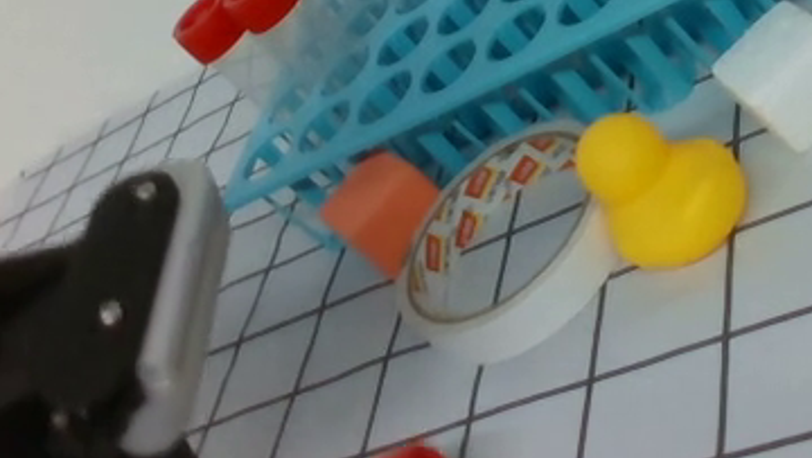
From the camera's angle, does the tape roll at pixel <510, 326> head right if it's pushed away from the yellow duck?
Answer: no
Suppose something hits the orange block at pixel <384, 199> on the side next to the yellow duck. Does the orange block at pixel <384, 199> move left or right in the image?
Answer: left
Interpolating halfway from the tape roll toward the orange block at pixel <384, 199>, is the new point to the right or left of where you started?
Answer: left
